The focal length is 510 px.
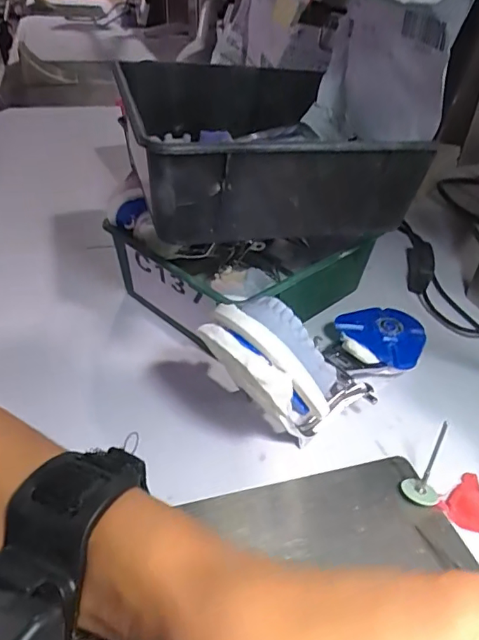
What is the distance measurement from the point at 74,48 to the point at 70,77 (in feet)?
2.027

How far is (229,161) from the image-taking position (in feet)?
0.824

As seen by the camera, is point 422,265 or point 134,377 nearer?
point 134,377

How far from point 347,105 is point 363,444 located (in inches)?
9.80

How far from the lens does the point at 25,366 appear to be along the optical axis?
1.179ft

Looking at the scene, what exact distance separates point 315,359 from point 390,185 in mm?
116

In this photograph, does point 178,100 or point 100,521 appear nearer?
point 100,521

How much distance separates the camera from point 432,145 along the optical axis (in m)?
0.283

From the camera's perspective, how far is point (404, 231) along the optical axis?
526mm

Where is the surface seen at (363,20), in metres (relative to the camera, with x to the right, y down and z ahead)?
(0.086, -0.208, 0.353)

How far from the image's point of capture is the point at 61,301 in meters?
0.409

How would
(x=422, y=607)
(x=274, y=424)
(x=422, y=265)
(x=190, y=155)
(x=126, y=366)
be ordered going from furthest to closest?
(x=422, y=265)
(x=126, y=366)
(x=274, y=424)
(x=190, y=155)
(x=422, y=607)

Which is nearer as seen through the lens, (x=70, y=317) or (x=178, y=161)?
(x=178, y=161)

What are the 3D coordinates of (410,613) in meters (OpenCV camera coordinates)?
(0.043, 0.074, 0.127)

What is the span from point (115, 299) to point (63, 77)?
0.737 m

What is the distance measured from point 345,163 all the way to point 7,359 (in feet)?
0.872

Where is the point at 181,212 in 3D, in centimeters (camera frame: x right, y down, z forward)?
(-3.1, -5.7, 26.8)

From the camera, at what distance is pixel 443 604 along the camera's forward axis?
0.417 ft

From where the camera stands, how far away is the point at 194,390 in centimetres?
34.1

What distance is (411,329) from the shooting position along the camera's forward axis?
1.178ft

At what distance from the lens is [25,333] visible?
379 millimetres

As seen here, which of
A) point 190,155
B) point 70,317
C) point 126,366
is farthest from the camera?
point 70,317

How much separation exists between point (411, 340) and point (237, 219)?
0.511 ft
